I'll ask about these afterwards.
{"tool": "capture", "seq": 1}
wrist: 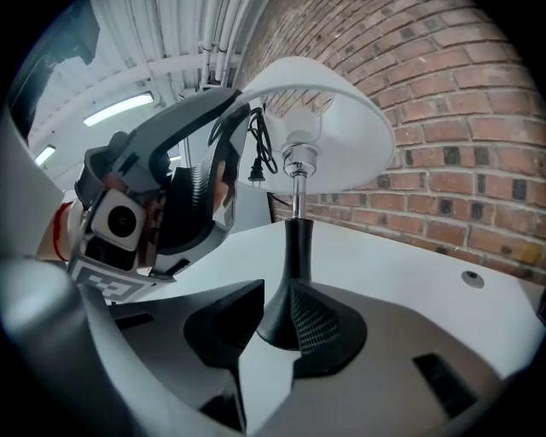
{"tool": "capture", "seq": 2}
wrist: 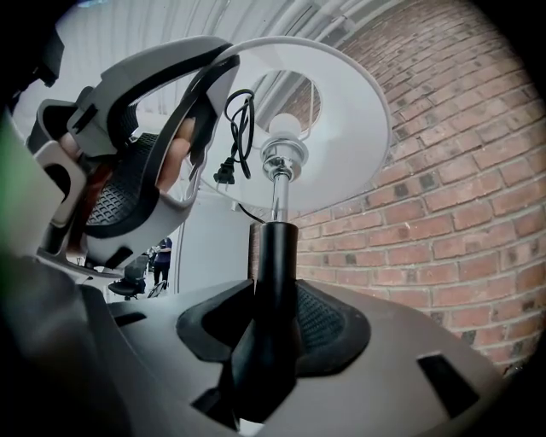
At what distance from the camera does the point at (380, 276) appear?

approximately 11.5 inches

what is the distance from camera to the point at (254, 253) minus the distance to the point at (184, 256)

approximately 10.8 inches

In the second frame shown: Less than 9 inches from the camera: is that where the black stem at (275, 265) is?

yes

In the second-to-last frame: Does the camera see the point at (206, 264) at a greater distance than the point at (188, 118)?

yes

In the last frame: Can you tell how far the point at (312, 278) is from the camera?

approximately 20.0 inches

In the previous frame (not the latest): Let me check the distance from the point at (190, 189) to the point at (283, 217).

approximately 32.4 inches

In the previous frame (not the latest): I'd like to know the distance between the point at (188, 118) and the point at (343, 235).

approximately 18.5 inches

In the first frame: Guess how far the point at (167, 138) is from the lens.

approximately 3.1 inches

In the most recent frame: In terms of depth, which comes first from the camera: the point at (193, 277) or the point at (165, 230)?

the point at (165, 230)

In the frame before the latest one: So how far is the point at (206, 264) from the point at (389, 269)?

approximately 19.0 inches

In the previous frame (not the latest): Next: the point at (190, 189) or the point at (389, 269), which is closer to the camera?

the point at (190, 189)

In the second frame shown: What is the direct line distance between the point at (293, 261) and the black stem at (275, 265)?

approximately 0.6 inches

